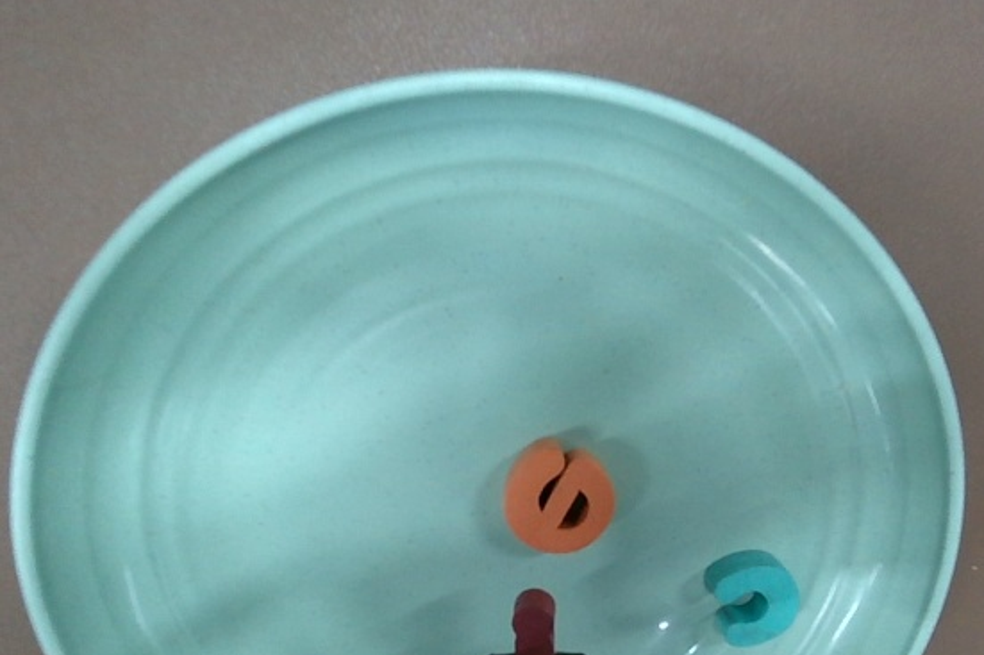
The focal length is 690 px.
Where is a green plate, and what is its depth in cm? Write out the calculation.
Pixel: (266, 352)
Edges: (12, 450), (958, 423)
Size in the image = sqrt((958 - 12)**2 + (450 - 423)**2) = 946 px
Actual size ~ 18.5 cm
Distance from the camera = focal length * actual size / size in the image = 690 * 18.5 / 946 = 13.5 cm
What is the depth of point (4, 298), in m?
0.14
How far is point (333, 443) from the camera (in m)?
0.15
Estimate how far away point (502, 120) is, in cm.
12.4
